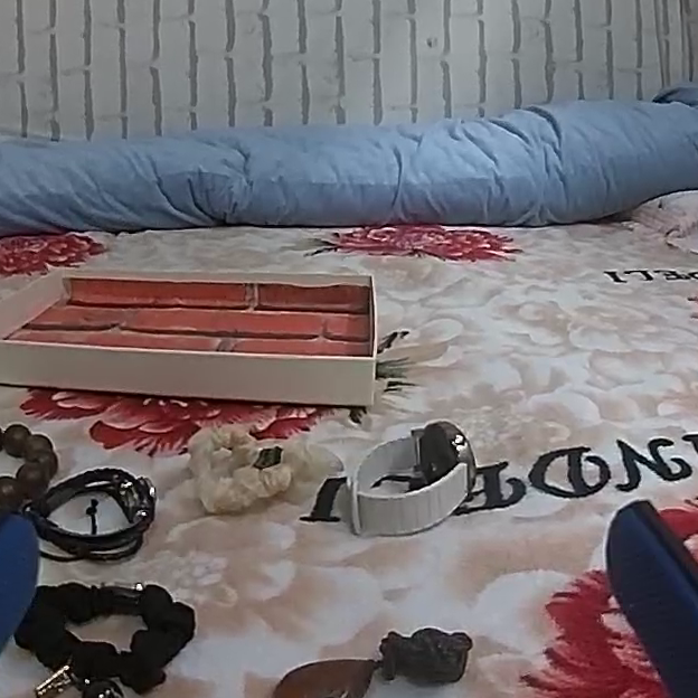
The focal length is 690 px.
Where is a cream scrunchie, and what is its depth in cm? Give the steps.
Position in the image: (244, 469)
Edges: (189, 471), (331, 471)
Size in the image = 331 - 189 = 142 px
Physical size ~ 7.3 cm
Depth = focal length * physical size / size in the image = 690 * 7.3 / 142 = 35.5 cm
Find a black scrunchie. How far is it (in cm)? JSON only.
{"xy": [107, 629], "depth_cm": 23.3}
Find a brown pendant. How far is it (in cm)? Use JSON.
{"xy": [322, 692], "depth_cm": 20.4}
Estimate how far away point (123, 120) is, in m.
1.465
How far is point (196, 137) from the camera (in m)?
1.199
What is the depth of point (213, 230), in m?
1.085
